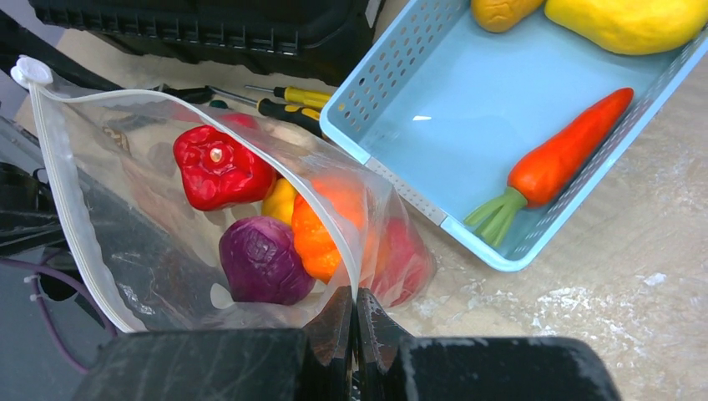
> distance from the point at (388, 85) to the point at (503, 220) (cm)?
17.4 cm.
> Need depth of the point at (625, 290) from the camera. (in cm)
30.3 cm.
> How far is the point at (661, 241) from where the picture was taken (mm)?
302 mm.
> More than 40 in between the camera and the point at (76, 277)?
No.
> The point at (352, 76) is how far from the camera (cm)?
31.8 cm.
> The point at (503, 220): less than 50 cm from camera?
Yes.
